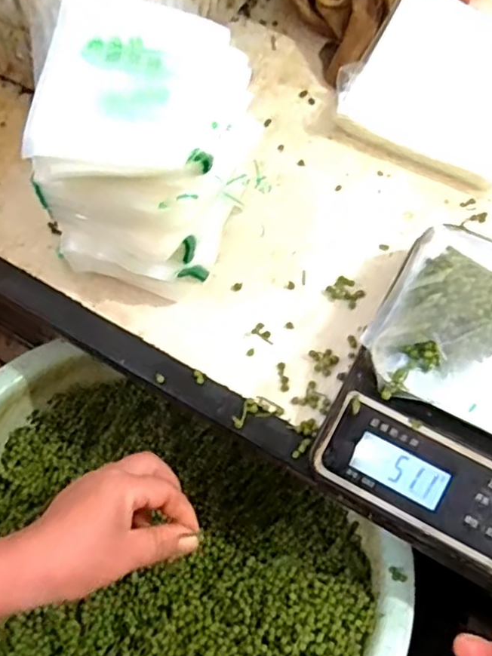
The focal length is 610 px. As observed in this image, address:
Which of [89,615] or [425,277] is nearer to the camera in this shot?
[425,277]

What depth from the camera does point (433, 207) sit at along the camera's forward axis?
0.53 m

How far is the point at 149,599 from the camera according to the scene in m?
0.47

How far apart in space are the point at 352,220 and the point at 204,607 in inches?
13.21

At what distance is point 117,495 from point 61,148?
0.707 feet

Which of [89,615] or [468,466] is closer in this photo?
[468,466]

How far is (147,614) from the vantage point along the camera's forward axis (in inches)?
18.39

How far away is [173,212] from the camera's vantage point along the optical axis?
38.1 cm

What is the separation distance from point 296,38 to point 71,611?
56.7 cm

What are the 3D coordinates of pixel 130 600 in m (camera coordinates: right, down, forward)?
(-0.089, 0.211, 0.470)

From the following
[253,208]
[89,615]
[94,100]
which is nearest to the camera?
[94,100]

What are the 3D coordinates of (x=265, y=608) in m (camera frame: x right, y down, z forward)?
(0.015, 0.215, 0.470)

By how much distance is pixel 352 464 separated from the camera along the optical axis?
0.41 metres

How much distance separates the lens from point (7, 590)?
1.115ft

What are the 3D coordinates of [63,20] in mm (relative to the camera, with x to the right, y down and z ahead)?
(-120, -203, 393)

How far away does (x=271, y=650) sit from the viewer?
44.3 cm

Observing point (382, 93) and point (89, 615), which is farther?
point (382, 93)

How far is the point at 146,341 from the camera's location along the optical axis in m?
0.46

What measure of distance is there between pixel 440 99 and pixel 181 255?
31.1 centimetres

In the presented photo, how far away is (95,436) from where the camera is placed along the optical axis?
0.56 m

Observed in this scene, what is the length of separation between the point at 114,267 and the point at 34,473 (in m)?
0.21

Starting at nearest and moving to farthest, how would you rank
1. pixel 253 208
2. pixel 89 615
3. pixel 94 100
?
pixel 94 100 < pixel 89 615 < pixel 253 208

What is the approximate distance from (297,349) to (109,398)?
0.21 m
